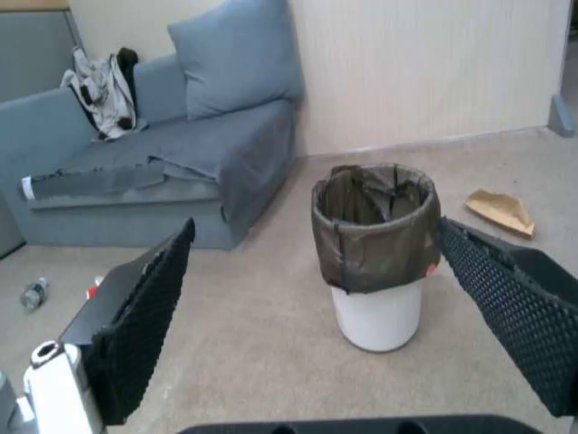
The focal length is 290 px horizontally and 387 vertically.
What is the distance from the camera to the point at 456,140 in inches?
59.82

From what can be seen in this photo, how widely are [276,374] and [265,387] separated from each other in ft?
0.117

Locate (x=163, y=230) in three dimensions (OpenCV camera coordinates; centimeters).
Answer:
(-52.9, 3.4, 124.5)

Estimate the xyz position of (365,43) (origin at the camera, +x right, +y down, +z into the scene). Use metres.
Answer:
(0.398, -0.683, 1.515)

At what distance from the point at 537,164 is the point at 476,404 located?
3.182ft

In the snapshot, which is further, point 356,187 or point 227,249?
point 227,249

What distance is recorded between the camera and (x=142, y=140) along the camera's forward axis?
1516mm

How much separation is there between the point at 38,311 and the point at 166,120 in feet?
3.448

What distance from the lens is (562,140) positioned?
1274mm

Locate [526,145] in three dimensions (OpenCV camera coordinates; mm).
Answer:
(1067, -250, 1311)

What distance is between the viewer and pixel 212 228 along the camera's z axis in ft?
3.775

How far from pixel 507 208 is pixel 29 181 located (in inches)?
80.14

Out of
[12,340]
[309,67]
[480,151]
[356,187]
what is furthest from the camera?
[309,67]

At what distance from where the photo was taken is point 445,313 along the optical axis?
73.2 centimetres

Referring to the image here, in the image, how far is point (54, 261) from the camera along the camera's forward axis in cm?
141.9

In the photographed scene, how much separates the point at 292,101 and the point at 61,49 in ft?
5.068

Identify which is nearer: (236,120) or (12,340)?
(12,340)

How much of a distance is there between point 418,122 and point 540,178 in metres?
0.625

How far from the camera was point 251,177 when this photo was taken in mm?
1181

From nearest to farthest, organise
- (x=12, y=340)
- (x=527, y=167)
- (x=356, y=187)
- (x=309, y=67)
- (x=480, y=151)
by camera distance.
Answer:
(x=356, y=187), (x=12, y=340), (x=527, y=167), (x=480, y=151), (x=309, y=67)

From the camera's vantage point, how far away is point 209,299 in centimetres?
95.7

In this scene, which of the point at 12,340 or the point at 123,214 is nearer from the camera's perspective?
the point at 12,340

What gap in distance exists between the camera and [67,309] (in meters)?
1.092
